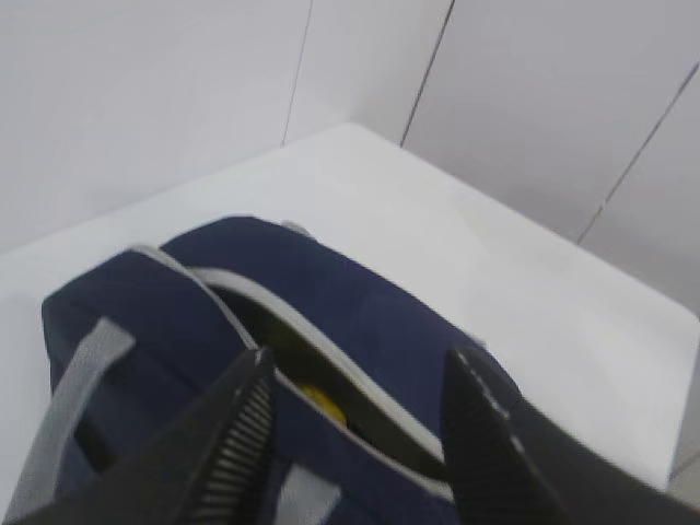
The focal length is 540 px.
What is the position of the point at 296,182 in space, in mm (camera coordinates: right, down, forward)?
(-64, -76, 645)

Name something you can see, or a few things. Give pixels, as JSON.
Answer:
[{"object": "lunch bag", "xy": [329, 296]}]

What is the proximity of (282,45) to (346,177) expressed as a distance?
17.3cm

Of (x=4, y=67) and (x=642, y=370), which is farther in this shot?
(x=642, y=370)

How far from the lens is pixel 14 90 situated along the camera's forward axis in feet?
1.276

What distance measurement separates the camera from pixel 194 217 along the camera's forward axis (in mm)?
544

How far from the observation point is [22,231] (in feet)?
1.493

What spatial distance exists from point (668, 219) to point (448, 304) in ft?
1.349

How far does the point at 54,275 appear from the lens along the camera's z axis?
0.442 m

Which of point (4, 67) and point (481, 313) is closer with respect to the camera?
point (4, 67)

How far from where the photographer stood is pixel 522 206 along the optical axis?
881 mm

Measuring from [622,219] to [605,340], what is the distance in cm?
28.5

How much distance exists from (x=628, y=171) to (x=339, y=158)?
407 millimetres

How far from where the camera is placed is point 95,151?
1.548ft

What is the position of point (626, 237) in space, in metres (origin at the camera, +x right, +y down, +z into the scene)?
(0.405, -0.011, 0.796)

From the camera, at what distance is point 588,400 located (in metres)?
0.500

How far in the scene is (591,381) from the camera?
52.0 cm

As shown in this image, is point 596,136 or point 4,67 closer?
point 4,67
